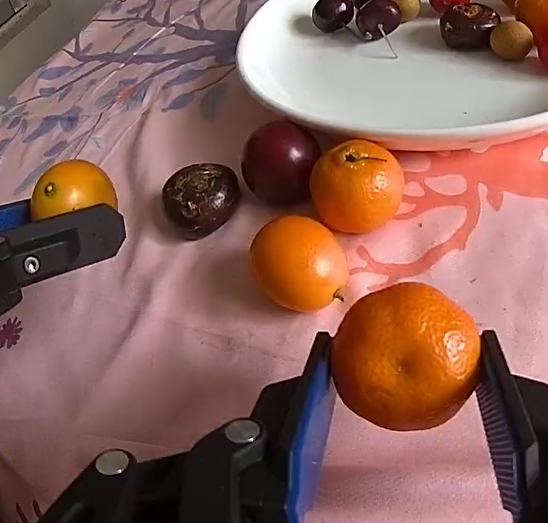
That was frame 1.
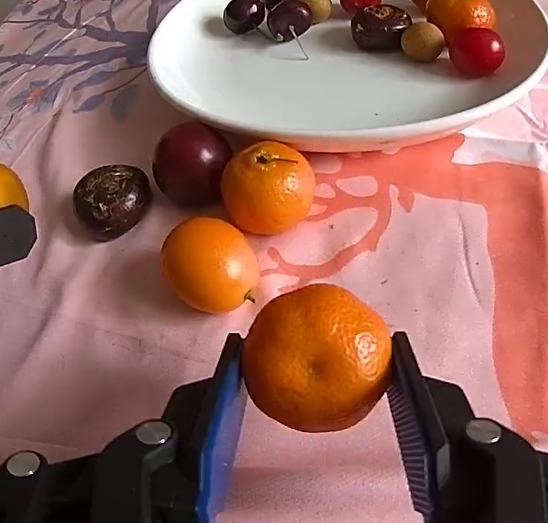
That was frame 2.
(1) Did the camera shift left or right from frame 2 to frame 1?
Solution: left
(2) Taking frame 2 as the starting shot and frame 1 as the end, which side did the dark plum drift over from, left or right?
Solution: left
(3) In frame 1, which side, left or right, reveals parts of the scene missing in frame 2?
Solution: left
